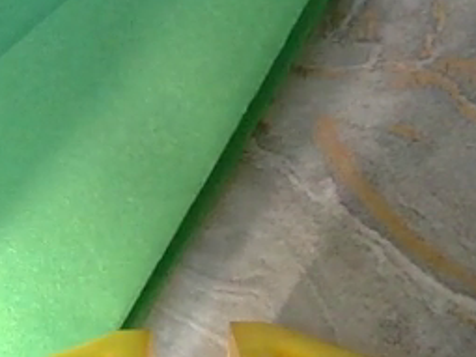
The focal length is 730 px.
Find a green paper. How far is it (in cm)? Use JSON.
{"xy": [10, 232], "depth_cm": 10.3}
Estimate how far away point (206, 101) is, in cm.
8.7
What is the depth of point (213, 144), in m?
0.09
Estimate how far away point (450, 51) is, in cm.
7.6
